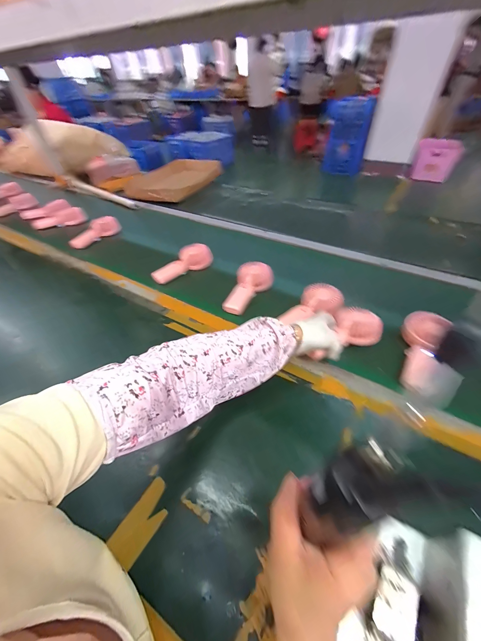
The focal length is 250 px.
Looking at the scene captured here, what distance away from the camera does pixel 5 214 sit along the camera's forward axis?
110.1 cm

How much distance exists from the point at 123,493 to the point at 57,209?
114.9cm

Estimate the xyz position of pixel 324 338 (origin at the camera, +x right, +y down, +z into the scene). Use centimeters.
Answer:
(14.7, 3.1, 43.9)

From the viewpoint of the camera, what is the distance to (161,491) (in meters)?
0.363

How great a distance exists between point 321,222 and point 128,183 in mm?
999

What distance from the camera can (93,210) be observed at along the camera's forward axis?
114.1cm

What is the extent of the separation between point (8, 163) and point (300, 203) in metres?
1.820

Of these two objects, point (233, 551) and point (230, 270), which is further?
point (230, 270)

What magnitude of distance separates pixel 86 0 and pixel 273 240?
64.0cm

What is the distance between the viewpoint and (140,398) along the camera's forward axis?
27.0cm

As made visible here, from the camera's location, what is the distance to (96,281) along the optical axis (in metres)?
0.714

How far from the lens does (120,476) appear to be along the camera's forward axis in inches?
14.61

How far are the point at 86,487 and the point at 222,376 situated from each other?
243 millimetres

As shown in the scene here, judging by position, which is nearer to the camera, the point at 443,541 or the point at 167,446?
the point at 443,541

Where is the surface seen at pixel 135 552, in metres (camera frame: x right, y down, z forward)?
(-0.132, 0.292, 0.315)

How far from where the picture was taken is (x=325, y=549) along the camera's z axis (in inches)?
6.81

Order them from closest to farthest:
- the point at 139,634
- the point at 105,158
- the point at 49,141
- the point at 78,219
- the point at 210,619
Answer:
the point at 139,634 → the point at 210,619 → the point at 78,219 → the point at 105,158 → the point at 49,141

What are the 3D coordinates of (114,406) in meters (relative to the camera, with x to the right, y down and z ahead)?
(-0.125, 0.085, 0.247)

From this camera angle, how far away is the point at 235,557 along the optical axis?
30.7 cm

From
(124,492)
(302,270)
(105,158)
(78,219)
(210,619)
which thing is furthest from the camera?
(105,158)

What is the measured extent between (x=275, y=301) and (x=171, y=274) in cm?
31.2

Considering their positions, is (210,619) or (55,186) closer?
(210,619)

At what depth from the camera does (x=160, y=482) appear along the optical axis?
37.2 cm
